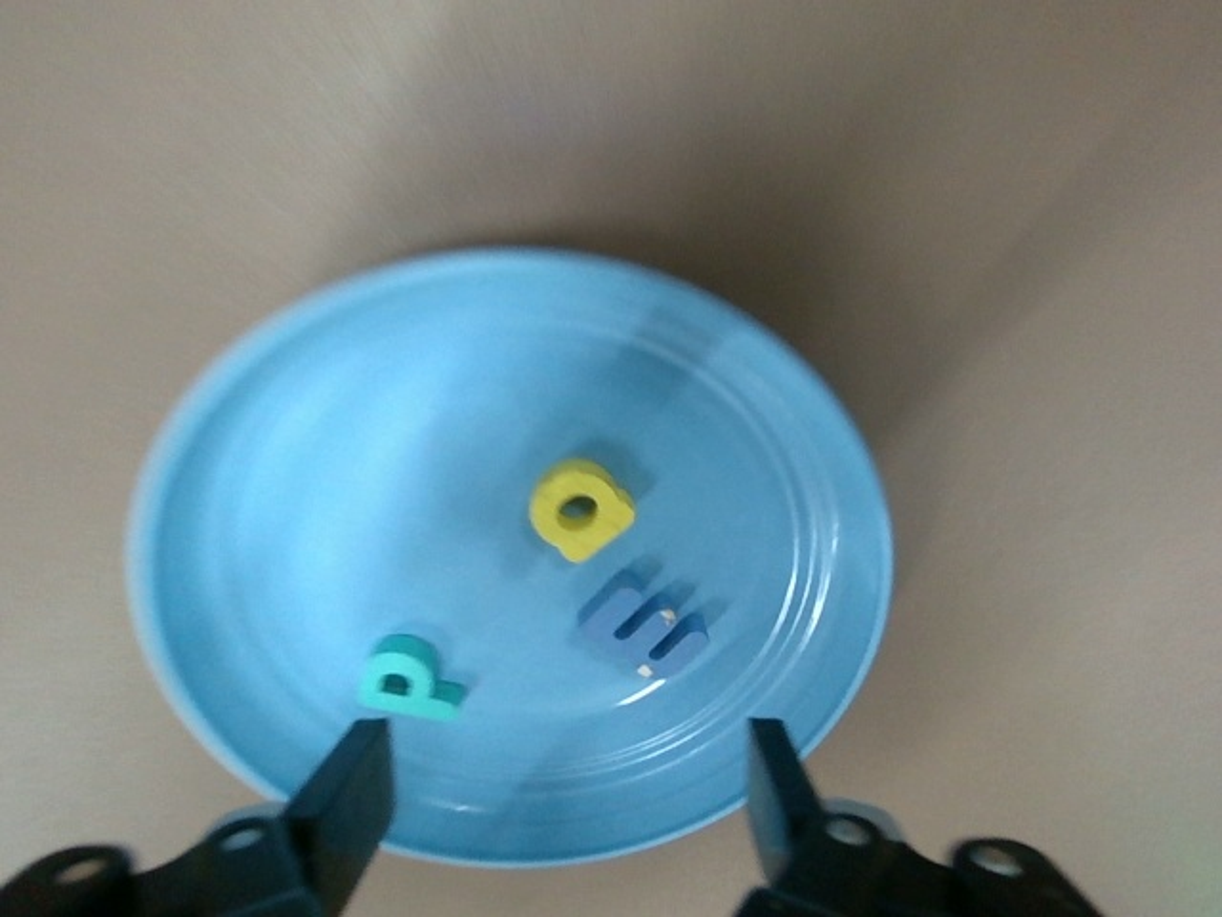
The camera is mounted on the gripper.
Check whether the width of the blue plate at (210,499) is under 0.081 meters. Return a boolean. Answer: False
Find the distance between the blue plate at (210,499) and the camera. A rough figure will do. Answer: Somewhere near 19 centimeters.
